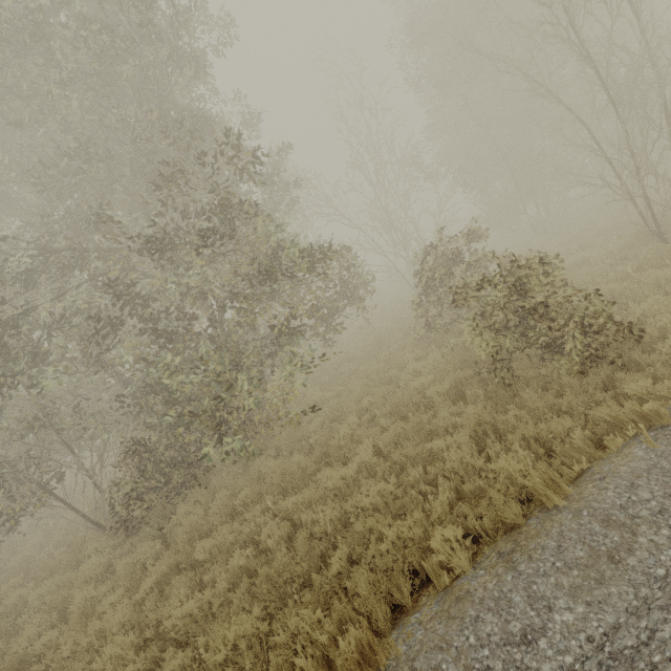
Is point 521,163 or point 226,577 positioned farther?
point 521,163

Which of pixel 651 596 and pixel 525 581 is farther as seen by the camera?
pixel 525 581

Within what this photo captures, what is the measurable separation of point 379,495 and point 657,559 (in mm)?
3113

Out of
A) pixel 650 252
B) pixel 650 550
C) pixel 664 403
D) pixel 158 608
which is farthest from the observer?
pixel 650 252

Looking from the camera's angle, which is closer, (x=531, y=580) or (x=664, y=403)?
(x=531, y=580)

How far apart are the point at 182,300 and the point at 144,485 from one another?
456cm

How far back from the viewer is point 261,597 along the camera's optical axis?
475 centimetres

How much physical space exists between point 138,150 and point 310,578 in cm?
997

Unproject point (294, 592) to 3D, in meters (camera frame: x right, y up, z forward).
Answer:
(-0.58, -3.63, 4.73)

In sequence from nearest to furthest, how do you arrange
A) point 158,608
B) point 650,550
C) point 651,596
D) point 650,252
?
1. point 651,596
2. point 650,550
3. point 158,608
4. point 650,252

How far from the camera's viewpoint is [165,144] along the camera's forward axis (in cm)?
875

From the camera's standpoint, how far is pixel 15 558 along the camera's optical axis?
10.9 meters

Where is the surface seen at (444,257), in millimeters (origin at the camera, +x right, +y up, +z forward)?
(3009, 2166, 9305)

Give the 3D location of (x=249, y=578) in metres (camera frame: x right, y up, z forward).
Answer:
(-1.44, -4.03, 5.57)

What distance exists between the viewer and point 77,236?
369 inches

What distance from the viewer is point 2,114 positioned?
24.2ft

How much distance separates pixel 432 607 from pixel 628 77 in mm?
13045

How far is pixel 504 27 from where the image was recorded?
649 inches

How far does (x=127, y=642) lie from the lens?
4.73 metres

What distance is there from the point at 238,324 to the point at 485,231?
7.59 m

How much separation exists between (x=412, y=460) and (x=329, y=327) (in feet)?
19.4

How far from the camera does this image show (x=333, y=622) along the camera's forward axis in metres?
3.66

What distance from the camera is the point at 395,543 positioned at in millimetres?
4250
